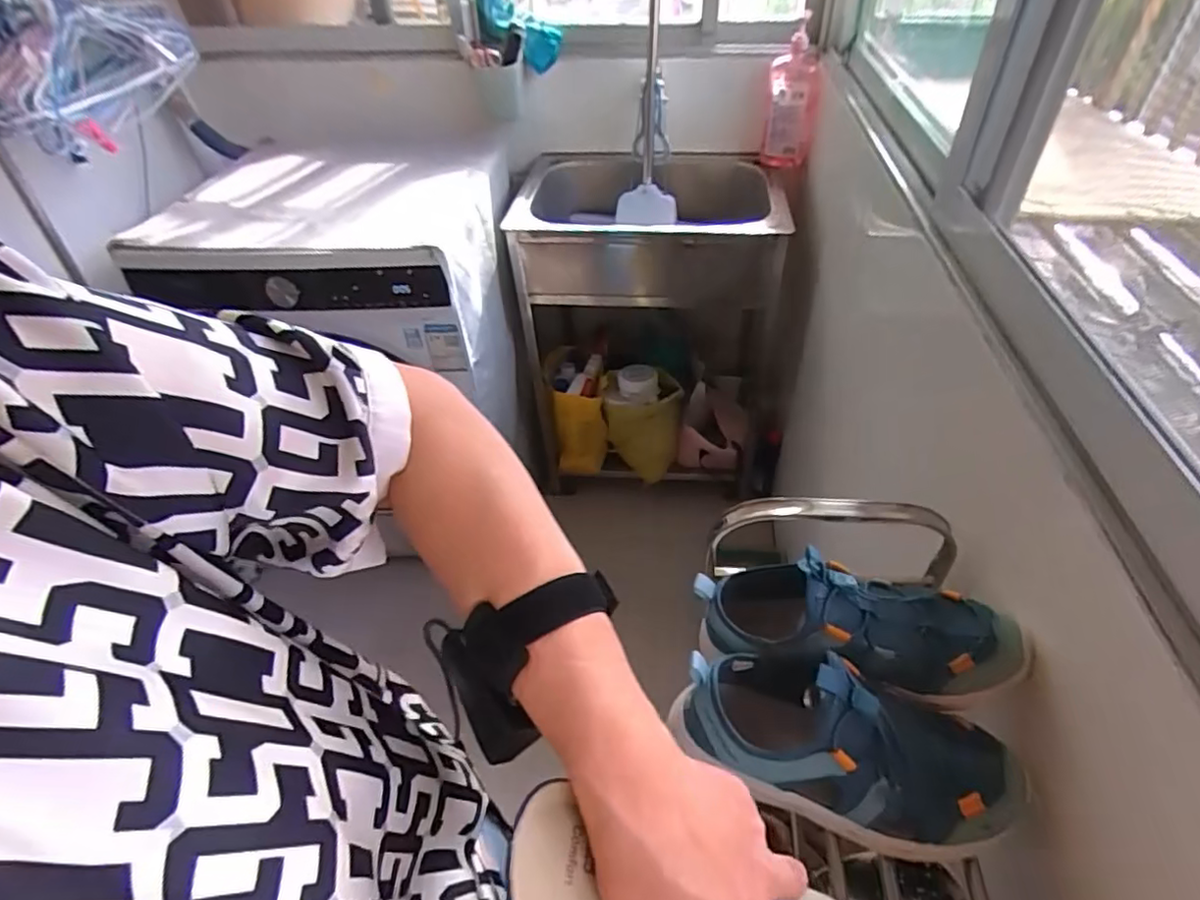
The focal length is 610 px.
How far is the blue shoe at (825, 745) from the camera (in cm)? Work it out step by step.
Edge pixels: (689, 675), (1016, 819)
True span across the view ~ 25.7 cm
Span in the image = sqrt((1016 - 689)**2 + (819 - 675)**2) = 357 px
Distance from the camera = focal length * true span / span in the image = 610 * 25.7 / 357 = 43.9 cm
